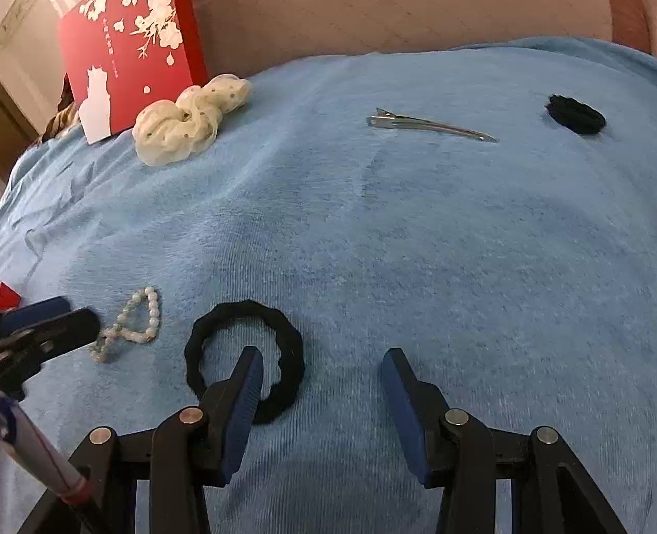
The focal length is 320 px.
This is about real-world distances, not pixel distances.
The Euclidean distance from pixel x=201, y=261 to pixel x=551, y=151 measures twenty-two centimetres.
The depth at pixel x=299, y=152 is twenty centimetres.
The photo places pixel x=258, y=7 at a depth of thirty centimetres.
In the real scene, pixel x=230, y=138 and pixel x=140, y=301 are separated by fifteen centimetres, point to point.
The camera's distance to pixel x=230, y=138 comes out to twenty-four centimetres.
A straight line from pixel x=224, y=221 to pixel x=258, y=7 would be thirty-three centimetres long.
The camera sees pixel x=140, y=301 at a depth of seventeen centimetres.
